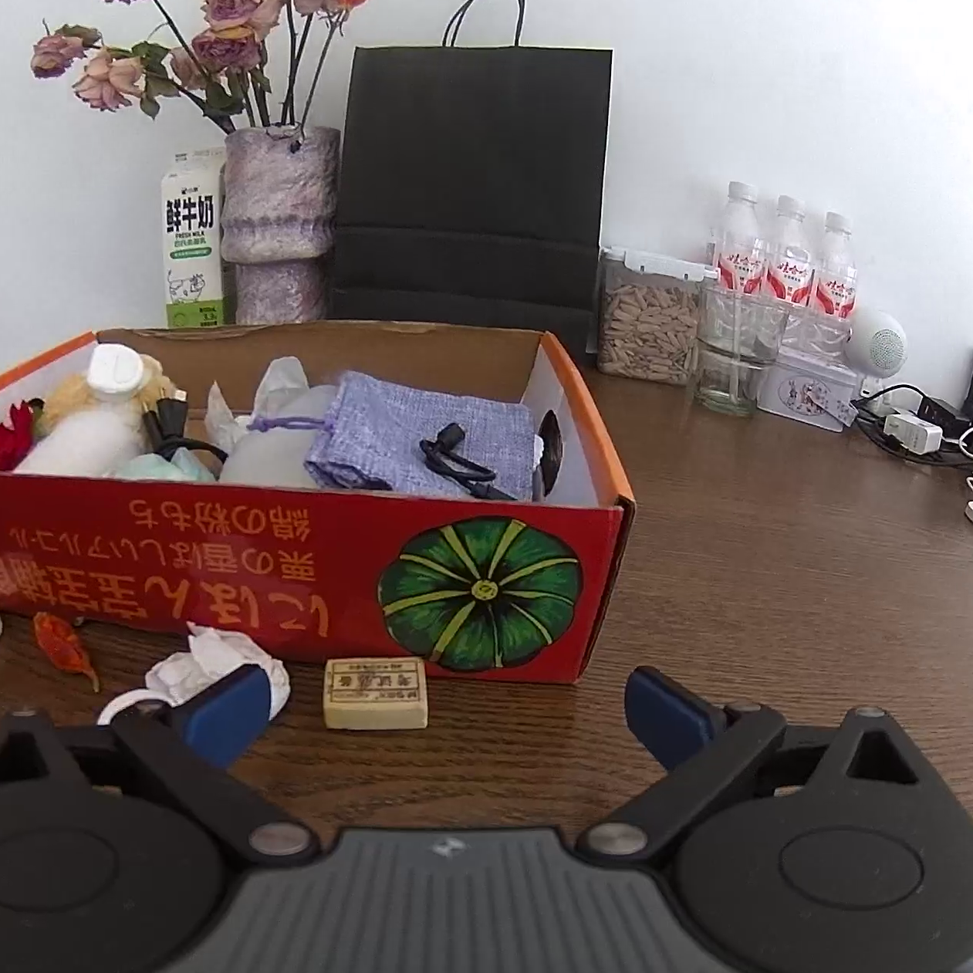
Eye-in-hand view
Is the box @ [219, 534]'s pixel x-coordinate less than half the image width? yes
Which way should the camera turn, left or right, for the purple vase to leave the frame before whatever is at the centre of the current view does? right
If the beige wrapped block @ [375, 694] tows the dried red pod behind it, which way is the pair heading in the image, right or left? right
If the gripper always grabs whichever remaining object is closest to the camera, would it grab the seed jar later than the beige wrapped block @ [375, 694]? yes
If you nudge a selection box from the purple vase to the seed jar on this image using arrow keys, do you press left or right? right
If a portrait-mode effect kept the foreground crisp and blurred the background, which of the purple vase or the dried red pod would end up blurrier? the purple vase
